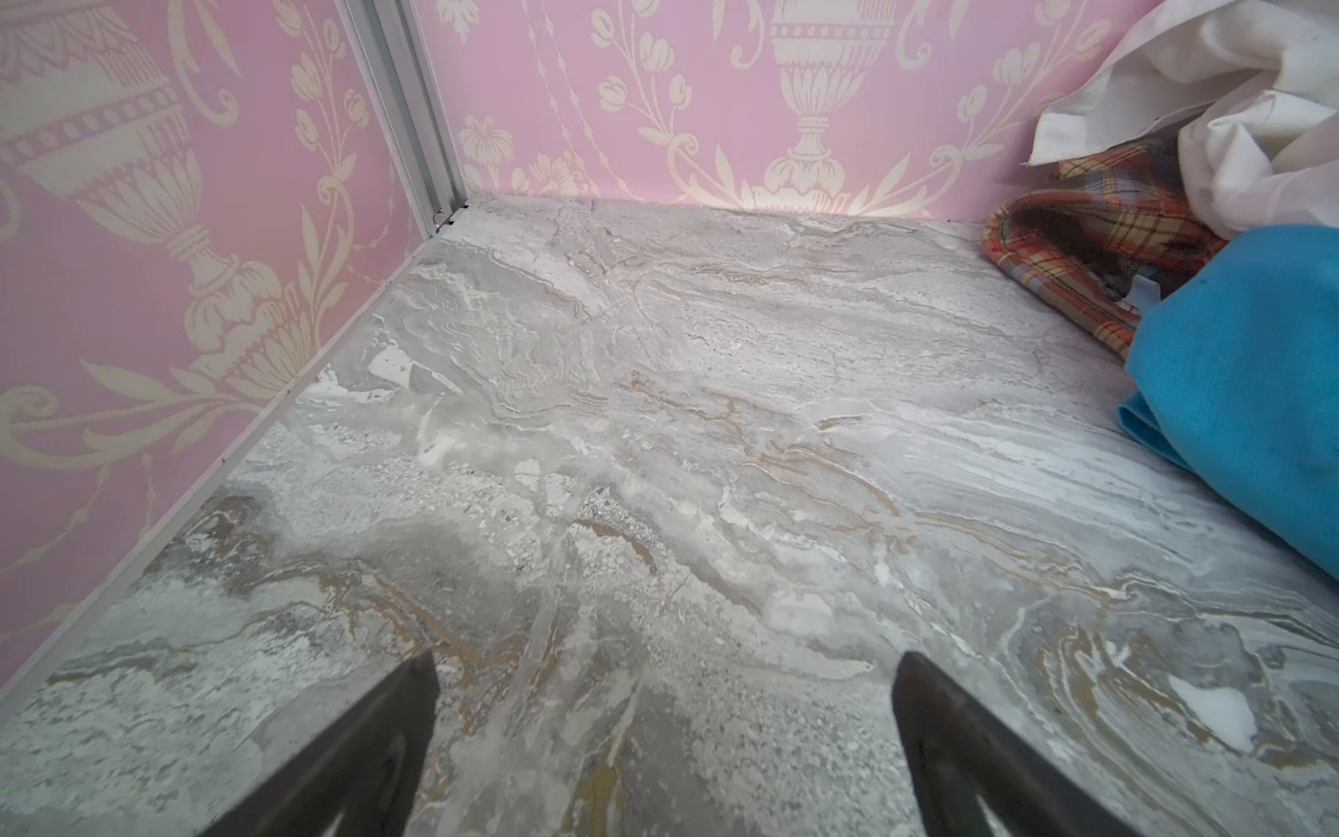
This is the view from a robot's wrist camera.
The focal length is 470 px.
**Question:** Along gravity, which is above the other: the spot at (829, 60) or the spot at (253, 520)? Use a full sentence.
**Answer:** Of the spot at (829, 60) and the spot at (253, 520), the spot at (829, 60) is higher.

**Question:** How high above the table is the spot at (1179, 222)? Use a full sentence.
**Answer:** The spot at (1179, 222) is 4.8 cm above the table.

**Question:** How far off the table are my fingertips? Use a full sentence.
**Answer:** The fingertips are 6.6 cm off the table.

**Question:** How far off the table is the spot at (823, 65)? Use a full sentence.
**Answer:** Measured up from the table, the spot at (823, 65) is at 8.4 cm.

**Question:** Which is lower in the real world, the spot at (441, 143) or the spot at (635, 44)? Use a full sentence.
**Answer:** Of the spot at (441, 143) and the spot at (635, 44), the spot at (441, 143) is lower.

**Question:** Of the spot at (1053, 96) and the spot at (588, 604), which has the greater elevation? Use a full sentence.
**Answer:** The one that's higher is the spot at (1053, 96).

